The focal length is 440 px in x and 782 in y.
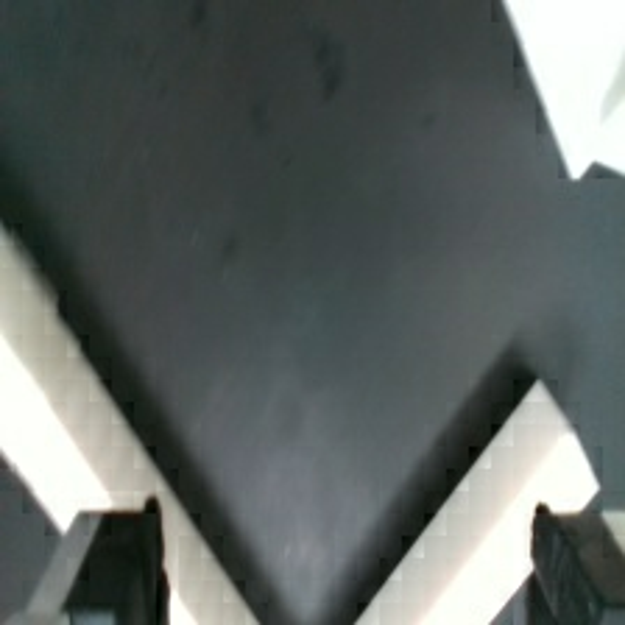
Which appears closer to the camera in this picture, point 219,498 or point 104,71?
point 104,71

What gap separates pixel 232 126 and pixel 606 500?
0.691 feet

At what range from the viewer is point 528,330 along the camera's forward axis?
0.207m

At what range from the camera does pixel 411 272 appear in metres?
0.201

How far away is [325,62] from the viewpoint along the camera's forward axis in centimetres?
18.3

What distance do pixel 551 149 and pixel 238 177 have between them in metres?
0.135

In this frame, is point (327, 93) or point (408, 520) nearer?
point (327, 93)

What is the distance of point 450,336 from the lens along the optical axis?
0.678ft

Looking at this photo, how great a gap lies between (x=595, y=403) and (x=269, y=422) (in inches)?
6.22

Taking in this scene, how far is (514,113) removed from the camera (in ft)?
0.617

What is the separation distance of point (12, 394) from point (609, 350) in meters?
0.266

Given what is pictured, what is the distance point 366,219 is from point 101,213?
0.116 m

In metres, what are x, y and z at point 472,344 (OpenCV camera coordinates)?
(0.073, 0.010, 0.208)

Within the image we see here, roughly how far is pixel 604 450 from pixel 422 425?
0.091m

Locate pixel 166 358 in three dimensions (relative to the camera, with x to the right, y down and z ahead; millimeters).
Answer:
(-71, 13, 207)

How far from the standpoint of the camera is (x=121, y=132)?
0.614 ft

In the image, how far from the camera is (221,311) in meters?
0.203

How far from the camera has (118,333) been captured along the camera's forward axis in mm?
204

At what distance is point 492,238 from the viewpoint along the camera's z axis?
19.8cm

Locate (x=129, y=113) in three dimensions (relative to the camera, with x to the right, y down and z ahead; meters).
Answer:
(-0.079, -0.046, 0.186)
